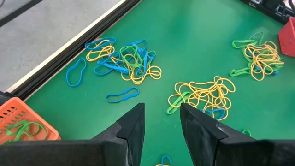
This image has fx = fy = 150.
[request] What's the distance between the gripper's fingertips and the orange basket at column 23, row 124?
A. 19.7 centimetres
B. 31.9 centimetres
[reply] B. 31.9 centimetres
